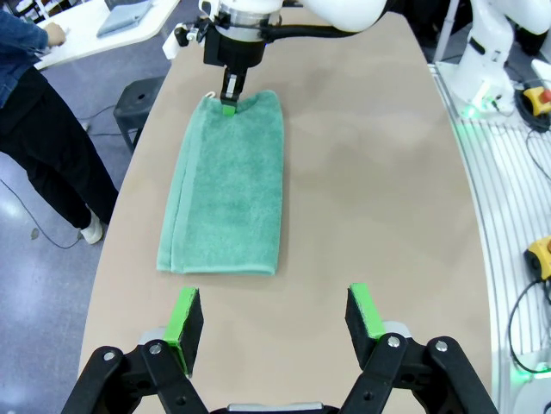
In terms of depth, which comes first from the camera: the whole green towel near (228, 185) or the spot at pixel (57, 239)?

whole green towel near (228, 185)

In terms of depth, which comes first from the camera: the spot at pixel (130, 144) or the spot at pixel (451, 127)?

spot at pixel (451, 127)

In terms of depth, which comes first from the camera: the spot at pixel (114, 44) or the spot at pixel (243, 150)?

spot at pixel (243, 150)

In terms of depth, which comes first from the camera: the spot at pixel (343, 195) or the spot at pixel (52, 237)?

spot at pixel (343, 195)

